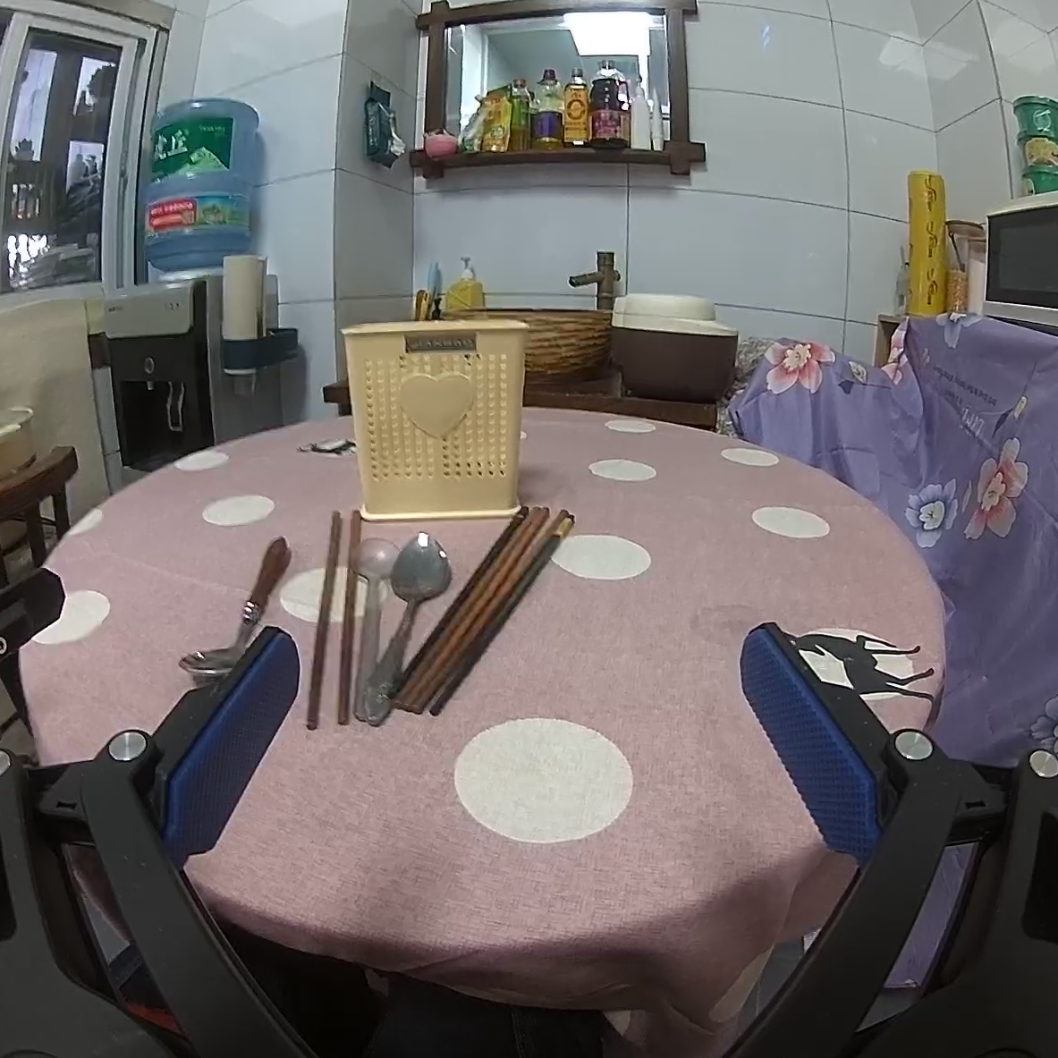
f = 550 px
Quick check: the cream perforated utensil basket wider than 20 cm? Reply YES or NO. NO
